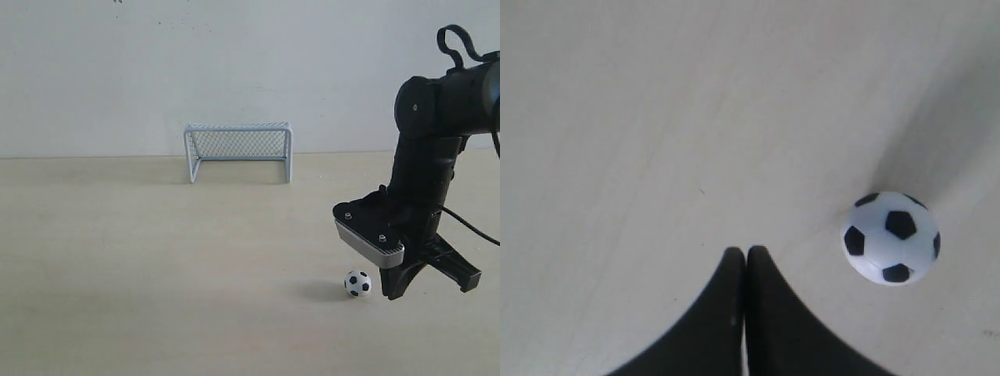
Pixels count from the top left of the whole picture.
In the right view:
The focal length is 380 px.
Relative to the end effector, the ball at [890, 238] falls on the right.
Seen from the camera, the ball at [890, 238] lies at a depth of thirteen centimetres.
